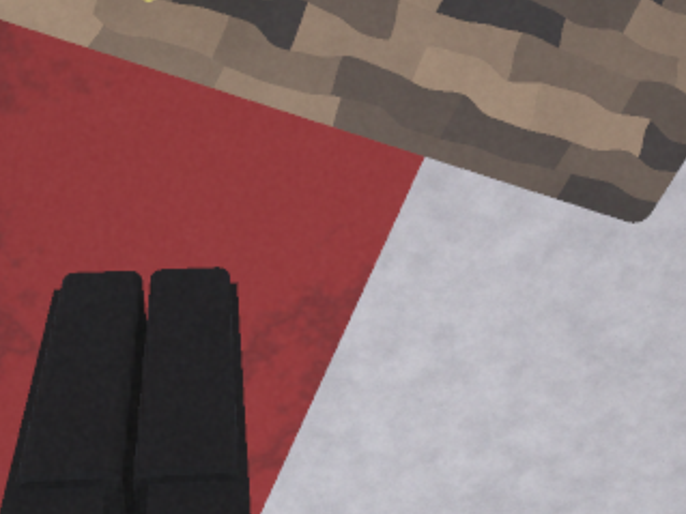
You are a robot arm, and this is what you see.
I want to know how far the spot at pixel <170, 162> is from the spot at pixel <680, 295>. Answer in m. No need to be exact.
Approximately 1.25 m
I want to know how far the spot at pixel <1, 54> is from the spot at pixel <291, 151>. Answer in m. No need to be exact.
Approximately 0.14 m
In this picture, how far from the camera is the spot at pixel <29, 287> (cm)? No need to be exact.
Approximately 46 cm
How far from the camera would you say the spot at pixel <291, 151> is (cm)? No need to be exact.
Approximately 43 cm
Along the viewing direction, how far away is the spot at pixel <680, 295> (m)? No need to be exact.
Approximately 1.51 m
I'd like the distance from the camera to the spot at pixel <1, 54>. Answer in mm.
Approximately 389 mm
